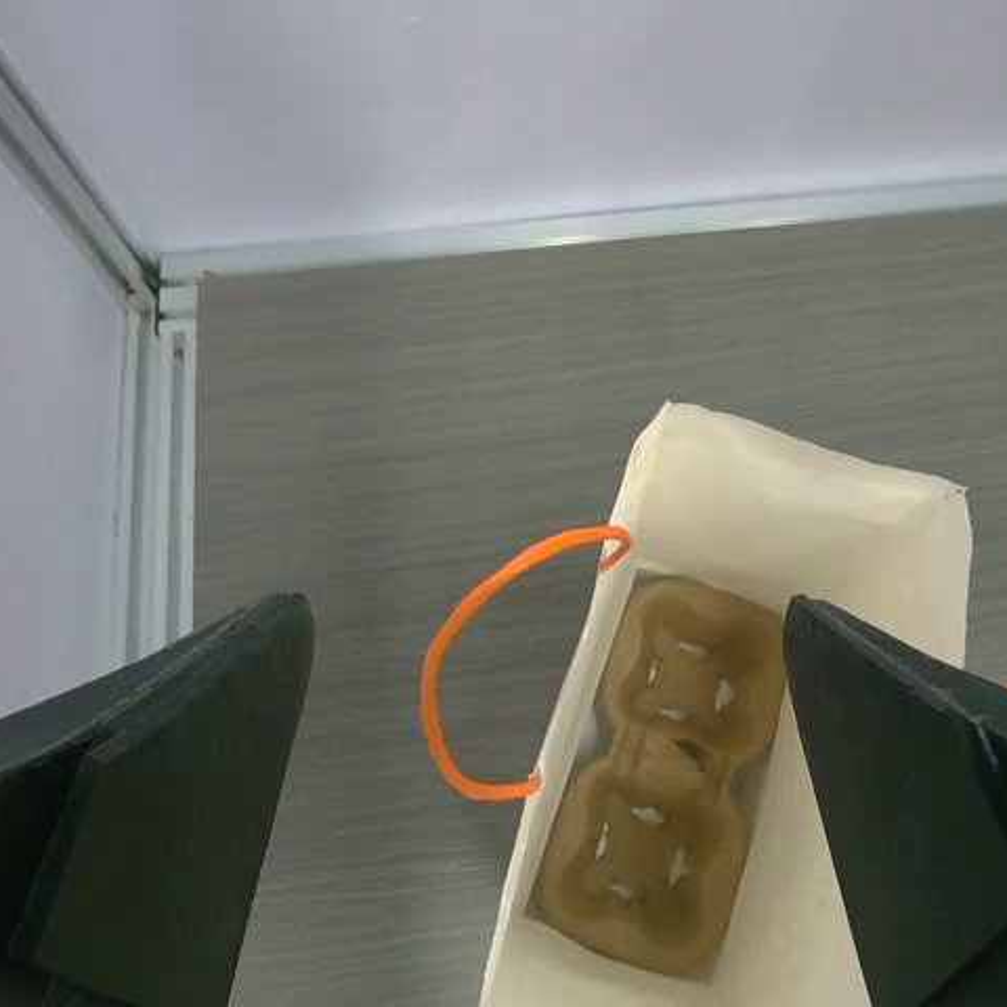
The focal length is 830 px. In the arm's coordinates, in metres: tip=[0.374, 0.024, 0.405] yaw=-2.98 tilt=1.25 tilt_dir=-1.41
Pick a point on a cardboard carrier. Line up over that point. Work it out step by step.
Cardboard carrier: at (649, 787)
Where the gripper would land: (544, 766)
Offset right in the image ~ 0.063 m
Offset up in the image ~ -0.013 m
Image right, in the arm's axes = (cos(yaw), sin(yaw)) = (cos(-2.98), sin(-2.98)) = (-0.987, -0.161)
Image up, in the arm's axes = (-sin(yaw), cos(yaw)) = (0.161, -0.987)
Move = offset right * image right + offset up * image up = 0.063 * (-0.987, -0.161) + (-0.013) * (0.161, -0.987) = (-0.064, 0.003) m
Target = tip + move = (0.374, 0.024) + (-0.064, 0.003) = (0.310, 0.027) m
Length of the move = sqrt((-0.064)**2 + 0.003**2) = 0.064 m
Lined up already (within 0.02 m)? 0.064 >= 0.02, so no
